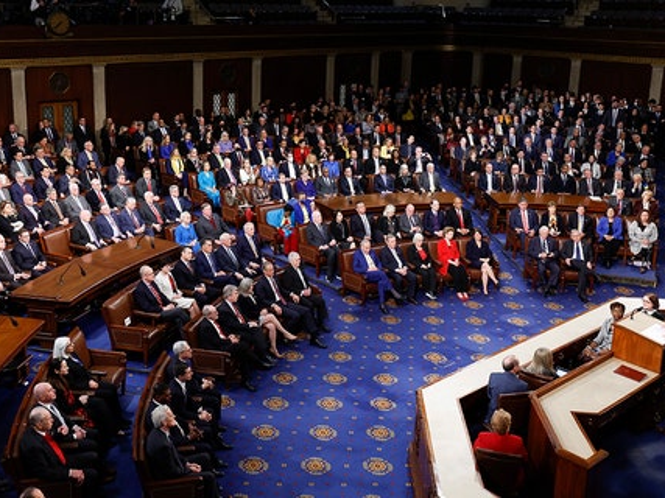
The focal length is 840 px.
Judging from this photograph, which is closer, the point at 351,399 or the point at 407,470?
the point at 407,470

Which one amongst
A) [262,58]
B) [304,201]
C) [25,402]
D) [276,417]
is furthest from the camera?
[262,58]

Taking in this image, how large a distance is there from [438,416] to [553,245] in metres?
6.78

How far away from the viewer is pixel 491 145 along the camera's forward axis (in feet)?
65.2

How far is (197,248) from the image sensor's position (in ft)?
43.4

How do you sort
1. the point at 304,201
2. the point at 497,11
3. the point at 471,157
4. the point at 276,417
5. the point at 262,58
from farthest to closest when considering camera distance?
the point at 497,11
the point at 262,58
the point at 471,157
the point at 304,201
the point at 276,417

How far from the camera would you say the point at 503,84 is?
2820cm

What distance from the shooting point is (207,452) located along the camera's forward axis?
764 cm

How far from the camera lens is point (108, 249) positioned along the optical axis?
479 inches

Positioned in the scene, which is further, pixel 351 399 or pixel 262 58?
pixel 262 58

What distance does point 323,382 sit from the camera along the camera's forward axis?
9990 millimetres

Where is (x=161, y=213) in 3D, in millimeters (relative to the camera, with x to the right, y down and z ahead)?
(-2969, -608, 14394)

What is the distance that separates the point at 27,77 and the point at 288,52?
340 inches

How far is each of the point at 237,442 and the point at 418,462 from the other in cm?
194

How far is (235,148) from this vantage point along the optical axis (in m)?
18.3

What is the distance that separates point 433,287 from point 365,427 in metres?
4.39

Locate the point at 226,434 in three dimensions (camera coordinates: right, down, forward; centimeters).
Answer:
(-110, 194, 868)

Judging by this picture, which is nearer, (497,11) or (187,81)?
(187,81)

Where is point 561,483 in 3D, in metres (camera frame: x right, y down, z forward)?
(1.87, 1.92, 7.01)

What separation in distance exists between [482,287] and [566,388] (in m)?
5.33

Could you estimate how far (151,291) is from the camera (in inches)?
406

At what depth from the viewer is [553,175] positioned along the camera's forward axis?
57.4 feet

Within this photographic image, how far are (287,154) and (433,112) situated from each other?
302 inches
